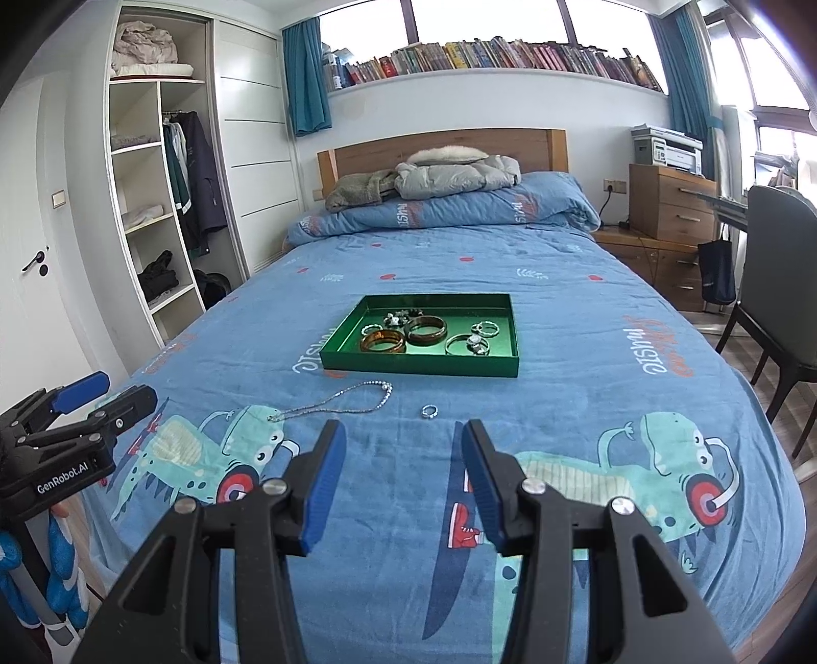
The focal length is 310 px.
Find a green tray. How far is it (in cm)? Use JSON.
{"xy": [460, 310], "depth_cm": 60.8}
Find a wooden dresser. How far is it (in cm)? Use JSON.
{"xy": [668, 266], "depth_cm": 126.8}
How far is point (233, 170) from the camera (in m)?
1.321
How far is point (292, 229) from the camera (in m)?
1.516
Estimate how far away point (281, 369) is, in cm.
51.5
